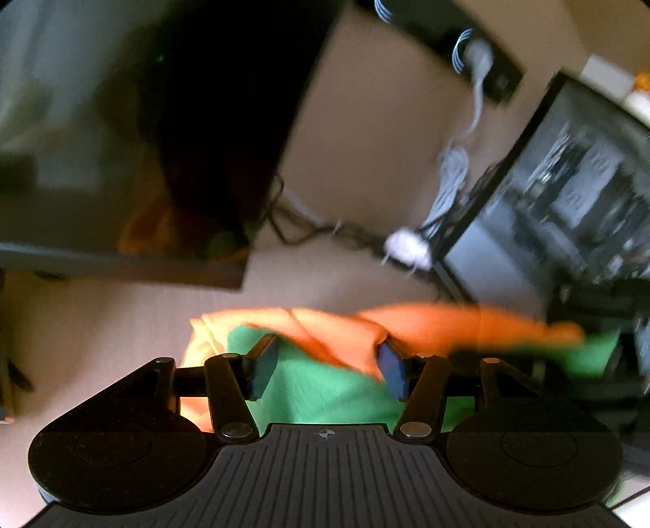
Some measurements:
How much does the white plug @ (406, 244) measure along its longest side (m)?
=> Approximately 0.074 m.
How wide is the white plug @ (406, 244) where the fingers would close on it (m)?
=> Approximately 0.051 m.
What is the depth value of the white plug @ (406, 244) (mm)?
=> Approximately 443 mm.
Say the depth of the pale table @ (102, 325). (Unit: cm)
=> Approximately 19.4 cm.
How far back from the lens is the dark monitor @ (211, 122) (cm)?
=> Approximately 12.2 cm.
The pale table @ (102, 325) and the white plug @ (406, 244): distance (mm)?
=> Approximately 398 mm.
